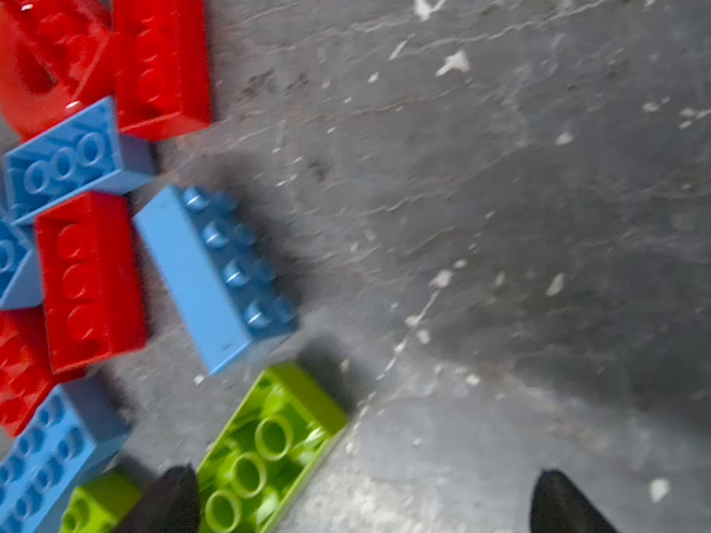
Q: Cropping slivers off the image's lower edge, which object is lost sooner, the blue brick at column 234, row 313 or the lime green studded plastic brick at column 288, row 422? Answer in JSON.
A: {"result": "the lime green studded plastic brick"}
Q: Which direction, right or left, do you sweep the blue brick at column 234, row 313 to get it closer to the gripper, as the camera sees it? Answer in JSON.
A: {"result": "right"}
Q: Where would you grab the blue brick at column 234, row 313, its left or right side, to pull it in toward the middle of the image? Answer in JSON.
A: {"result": "right"}
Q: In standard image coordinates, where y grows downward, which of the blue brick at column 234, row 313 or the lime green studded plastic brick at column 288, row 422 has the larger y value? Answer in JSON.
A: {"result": "the lime green studded plastic brick"}
